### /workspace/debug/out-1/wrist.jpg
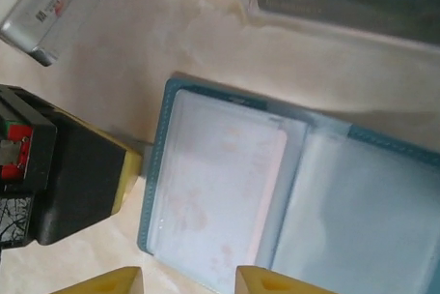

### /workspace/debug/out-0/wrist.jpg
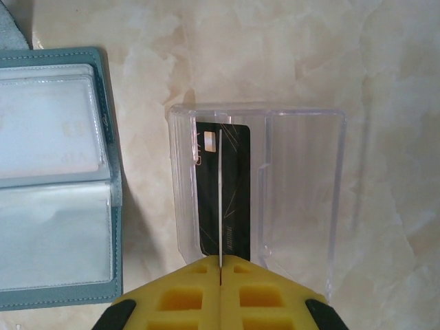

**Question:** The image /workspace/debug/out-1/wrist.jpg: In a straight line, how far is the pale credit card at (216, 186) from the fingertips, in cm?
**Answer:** Roughly 9.8 centimeters.

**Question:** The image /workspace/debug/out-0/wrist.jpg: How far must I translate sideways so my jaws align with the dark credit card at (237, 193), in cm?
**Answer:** Right by 0.8 centimeters.

